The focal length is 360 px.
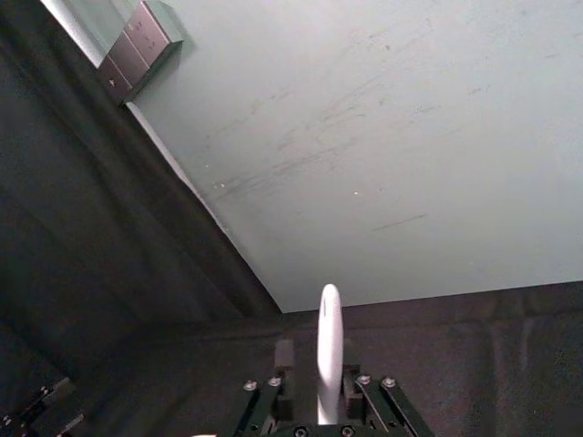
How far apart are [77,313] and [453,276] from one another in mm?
845

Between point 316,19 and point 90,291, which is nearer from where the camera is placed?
point 316,19

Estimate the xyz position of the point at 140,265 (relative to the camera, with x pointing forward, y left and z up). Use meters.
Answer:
(0.910, 0.382, -0.117)

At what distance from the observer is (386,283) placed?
0.825m

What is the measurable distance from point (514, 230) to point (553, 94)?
0.236 metres

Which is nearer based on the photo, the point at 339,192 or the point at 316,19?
the point at 316,19

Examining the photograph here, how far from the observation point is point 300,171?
0.766m

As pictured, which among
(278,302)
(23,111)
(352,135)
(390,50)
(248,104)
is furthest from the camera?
(278,302)

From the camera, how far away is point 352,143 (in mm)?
677

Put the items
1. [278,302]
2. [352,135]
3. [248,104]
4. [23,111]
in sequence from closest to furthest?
[352,135]
[248,104]
[23,111]
[278,302]

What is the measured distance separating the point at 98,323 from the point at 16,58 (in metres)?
0.625

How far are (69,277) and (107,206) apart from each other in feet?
0.605

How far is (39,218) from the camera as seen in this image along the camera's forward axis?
0.795 meters

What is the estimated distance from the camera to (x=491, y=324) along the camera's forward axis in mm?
319

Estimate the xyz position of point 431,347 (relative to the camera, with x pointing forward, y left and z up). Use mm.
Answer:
(337, -133, -121)

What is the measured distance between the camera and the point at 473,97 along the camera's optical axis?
543 millimetres

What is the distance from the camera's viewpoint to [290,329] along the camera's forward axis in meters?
0.492

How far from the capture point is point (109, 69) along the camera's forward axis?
0.809 metres

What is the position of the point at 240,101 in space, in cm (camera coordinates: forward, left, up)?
(74.1, 10.4, 24.4)

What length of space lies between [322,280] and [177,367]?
43.2 cm

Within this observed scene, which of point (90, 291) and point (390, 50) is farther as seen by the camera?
point (90, 291)

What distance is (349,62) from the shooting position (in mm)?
599

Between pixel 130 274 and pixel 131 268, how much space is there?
1.6cm
